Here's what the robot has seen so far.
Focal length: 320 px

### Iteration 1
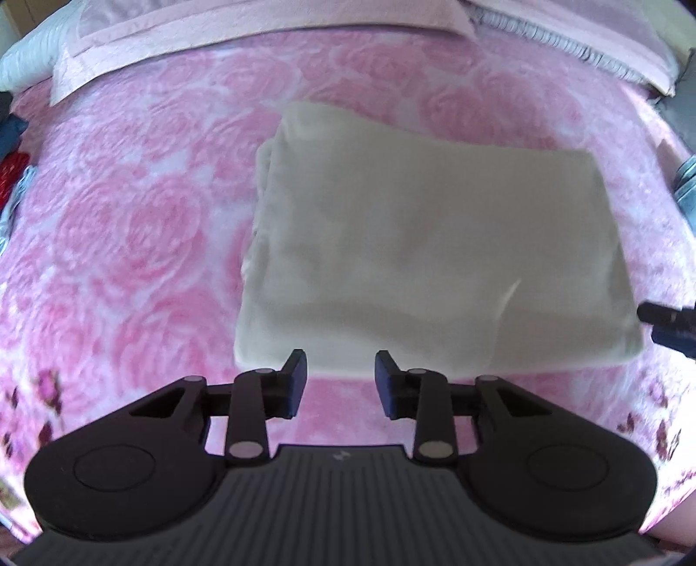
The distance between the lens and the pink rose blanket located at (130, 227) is 0.272m.
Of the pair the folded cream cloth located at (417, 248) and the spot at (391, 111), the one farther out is the spot at (391, 111).
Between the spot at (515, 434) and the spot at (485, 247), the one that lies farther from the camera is the spot at (485, 247).
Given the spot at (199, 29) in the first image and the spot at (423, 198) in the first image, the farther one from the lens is the spot at (199, 29) in the first image.
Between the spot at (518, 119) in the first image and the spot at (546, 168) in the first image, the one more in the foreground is the spot at (546, 168) in the first image.

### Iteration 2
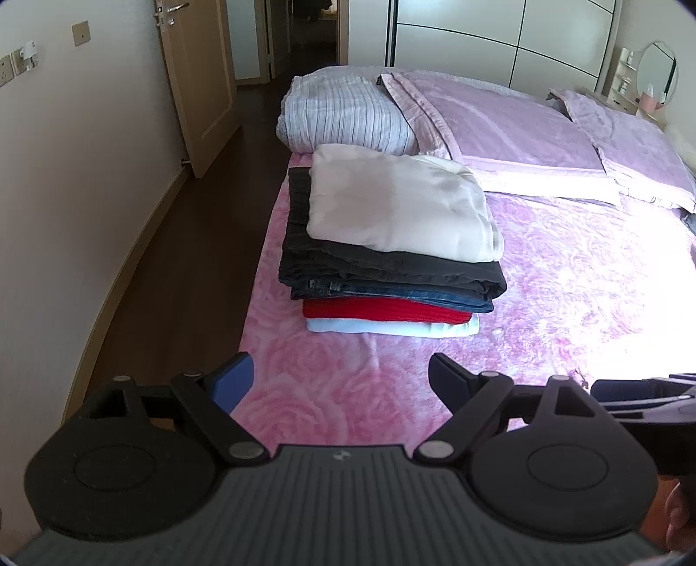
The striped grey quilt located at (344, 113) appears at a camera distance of 0.722m.
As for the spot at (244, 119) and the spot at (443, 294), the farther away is the spot at (244, 119).
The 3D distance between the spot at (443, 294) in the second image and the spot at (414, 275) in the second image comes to 0.056m.
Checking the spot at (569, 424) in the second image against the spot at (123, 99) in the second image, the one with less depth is the spot at (569, 424) in the second image.
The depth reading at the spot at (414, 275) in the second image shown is 0.391m.
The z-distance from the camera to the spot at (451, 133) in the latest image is 0.674m.
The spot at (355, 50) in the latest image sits 1.694m from the camera.
